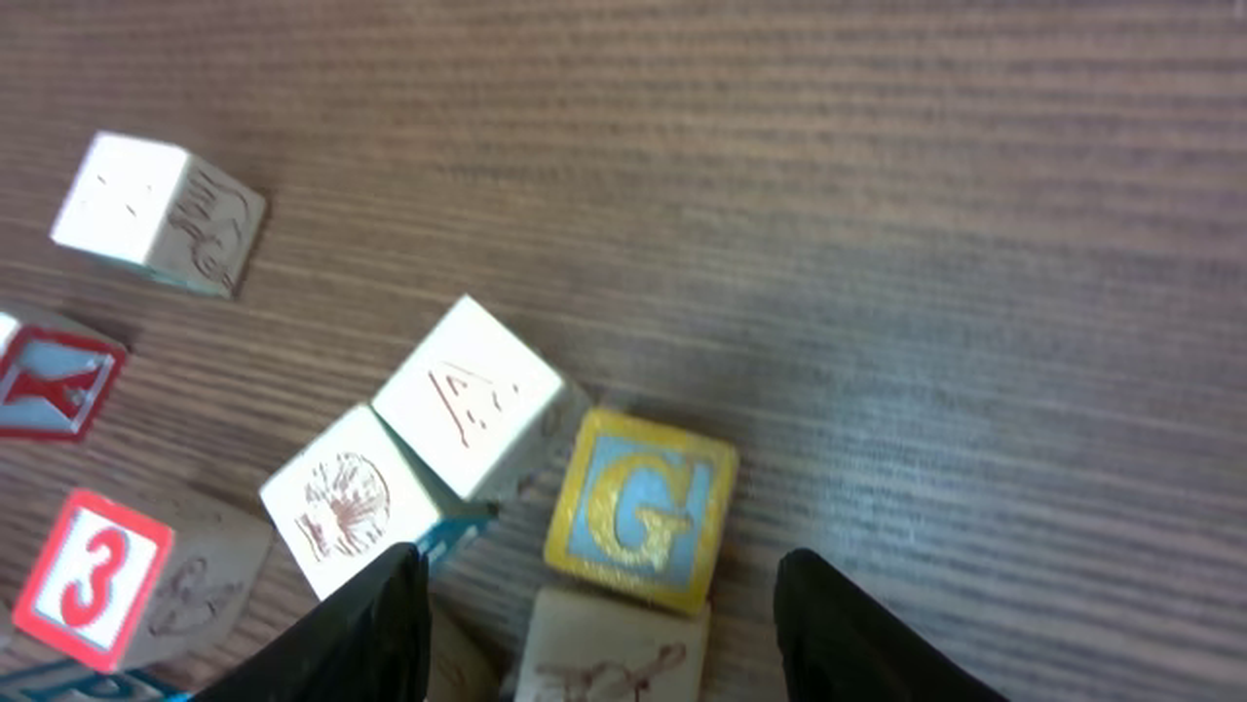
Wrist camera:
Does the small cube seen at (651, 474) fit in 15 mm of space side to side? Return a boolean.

false

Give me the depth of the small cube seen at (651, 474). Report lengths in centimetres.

The distance from the camera to the small cube seen at (651, 474) is 11.5 cm.

